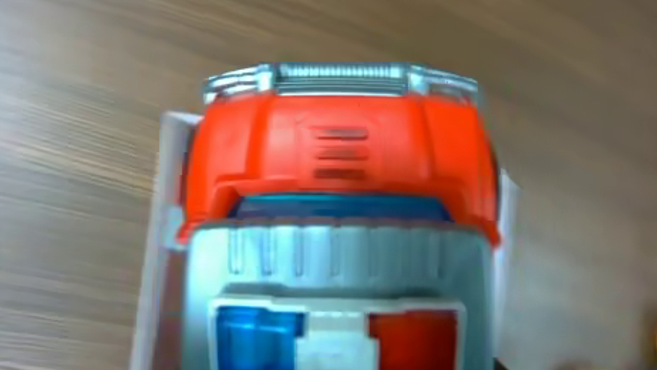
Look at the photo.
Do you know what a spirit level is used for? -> It is used to check whether a surface is perfectly horizontal or vertical.
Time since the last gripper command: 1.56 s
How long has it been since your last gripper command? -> 1.56 seconds
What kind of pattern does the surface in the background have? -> It has a streaky, wood-like grain.
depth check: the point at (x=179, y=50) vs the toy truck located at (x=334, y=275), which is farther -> the point at (x=179, y=50)
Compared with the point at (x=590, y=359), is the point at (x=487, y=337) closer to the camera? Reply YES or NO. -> YES
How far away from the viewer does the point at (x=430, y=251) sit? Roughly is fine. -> around 63 mm
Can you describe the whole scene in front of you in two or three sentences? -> I'm looking down at a toy vehicle with a red hood, a grey roof and a silver front bumper. It seems to be sitting in or on a pale, box-like object on a brown surface with a wood-like grain. The image is a bit blurry, especially toward the edges.
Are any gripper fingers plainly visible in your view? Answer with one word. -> No
